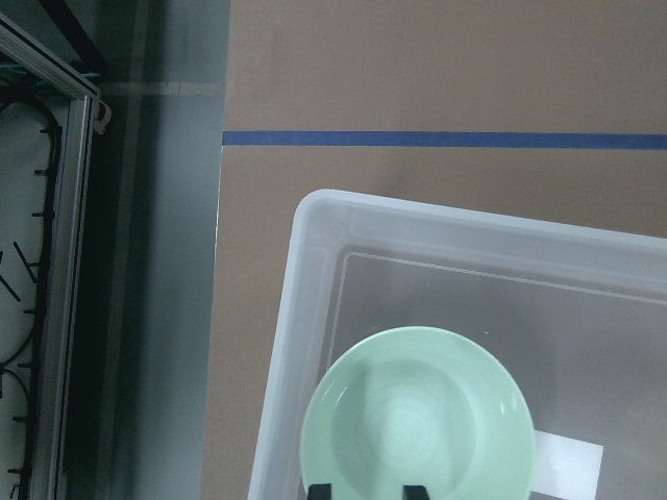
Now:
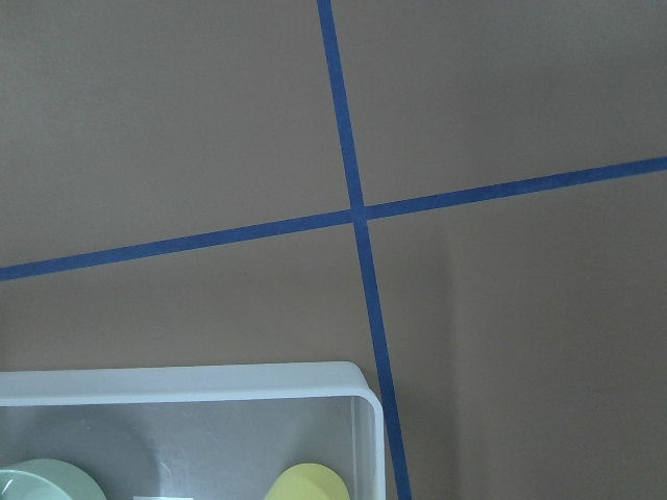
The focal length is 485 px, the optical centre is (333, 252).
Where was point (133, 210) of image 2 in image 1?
[581, 94]
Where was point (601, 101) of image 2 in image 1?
out of view
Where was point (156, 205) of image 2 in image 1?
[610, 93]
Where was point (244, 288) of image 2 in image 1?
out of view
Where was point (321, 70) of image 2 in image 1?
out of view
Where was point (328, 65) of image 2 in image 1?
out of view
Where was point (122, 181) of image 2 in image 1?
[573, 60]
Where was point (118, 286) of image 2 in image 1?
[548, 175]
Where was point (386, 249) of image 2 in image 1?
out of view
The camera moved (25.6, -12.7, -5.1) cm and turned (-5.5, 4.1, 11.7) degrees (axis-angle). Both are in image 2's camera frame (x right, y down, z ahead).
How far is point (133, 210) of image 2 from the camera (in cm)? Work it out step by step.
Same point in image 1: (581, 94)
Lens distortion: small
Without the rotation = (581, 94) rotated by (5.5, -4.1, -11.7) degrees = (506, 2)
Disparity in x = 506 - 133 = 373 px
Pixels from centre = 506 - 333 = 173 px
Depth = (focal length * move right - pixels from centre * move ahead) / disparity = (485 * 25.6 - 173 * (-5.1)) / 373 = (12416 - (-882.3)) / 373 = 13298.3 / 373 = 35.7 cm
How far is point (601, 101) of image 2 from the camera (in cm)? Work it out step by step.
Same point in image 1: out of view, so can't triangulate
Estimated depth ~ 34.3 cm
